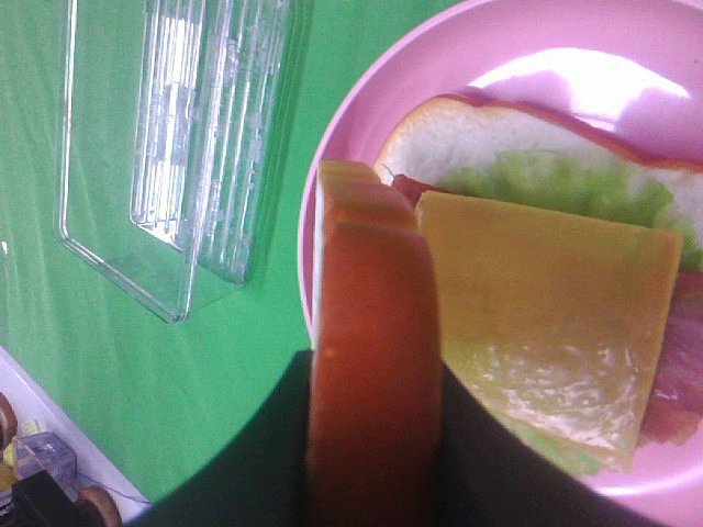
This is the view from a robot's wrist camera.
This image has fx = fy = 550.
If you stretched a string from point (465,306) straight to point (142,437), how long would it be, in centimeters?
33.9 centimetres

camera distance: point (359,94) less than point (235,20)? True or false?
True

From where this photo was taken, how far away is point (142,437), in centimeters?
42.6 centimetres

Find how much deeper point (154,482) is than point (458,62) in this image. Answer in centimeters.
21.6 centimetres

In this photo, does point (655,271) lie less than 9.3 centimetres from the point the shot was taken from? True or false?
False

